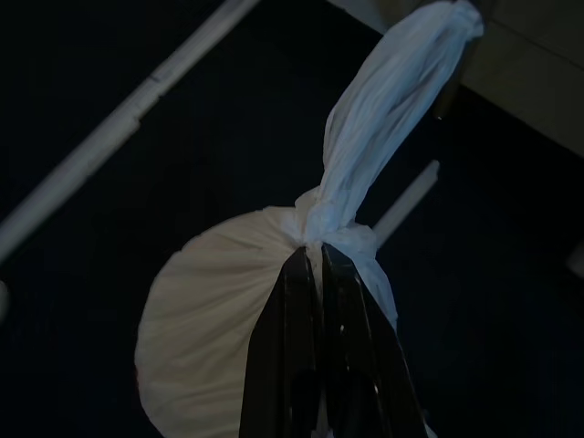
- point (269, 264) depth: 12.0 cm
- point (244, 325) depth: 11.2 cm
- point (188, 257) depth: 13.4 cm
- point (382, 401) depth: 6.5 cm
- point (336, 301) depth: 8.1 cm
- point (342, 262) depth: 10.1 cm
